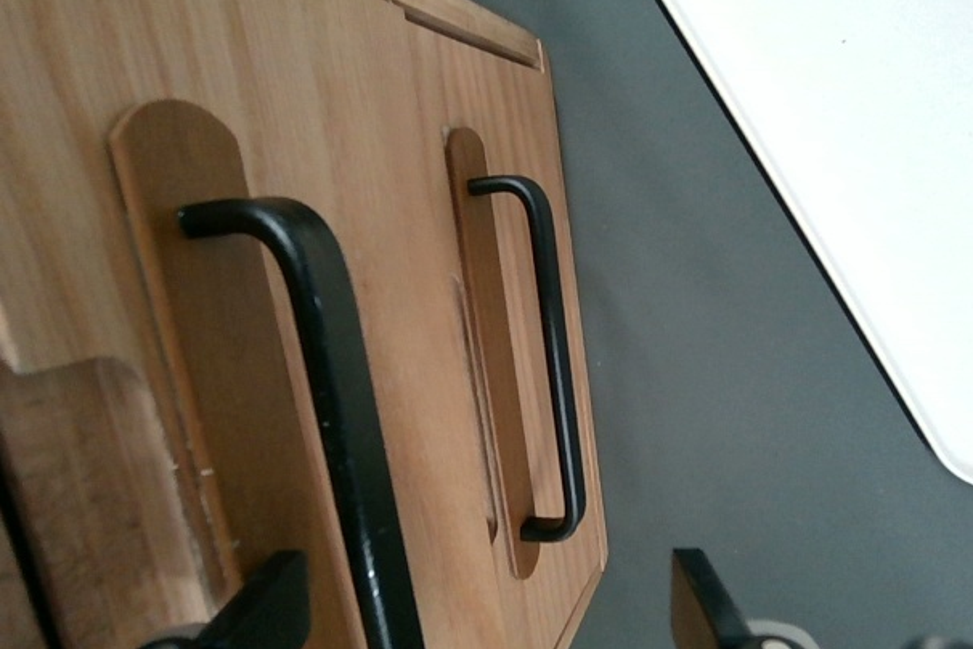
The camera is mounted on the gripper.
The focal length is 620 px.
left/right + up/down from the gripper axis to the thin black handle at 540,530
right by 1.8 cm, then down by 5.2 cm
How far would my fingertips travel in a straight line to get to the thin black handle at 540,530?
14.6 cm
